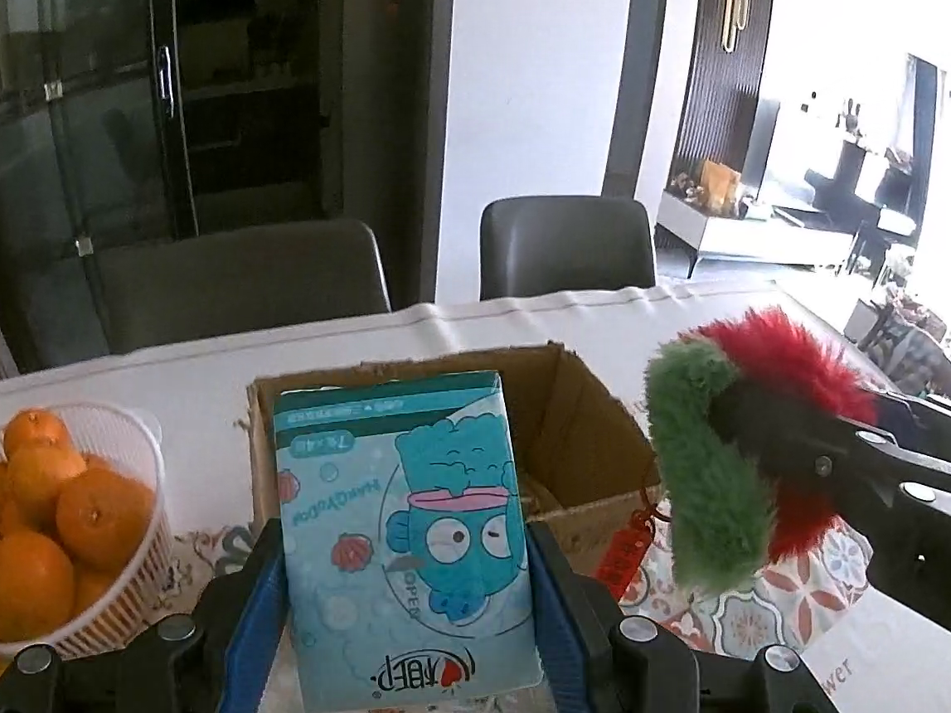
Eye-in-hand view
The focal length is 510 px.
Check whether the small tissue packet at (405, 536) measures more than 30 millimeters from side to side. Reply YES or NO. YES.
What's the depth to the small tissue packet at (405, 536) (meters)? About 0.100 meters.
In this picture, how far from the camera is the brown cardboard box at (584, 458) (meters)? About 0.365 meters.
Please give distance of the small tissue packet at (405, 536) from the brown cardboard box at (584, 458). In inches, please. About 11.7 inches.
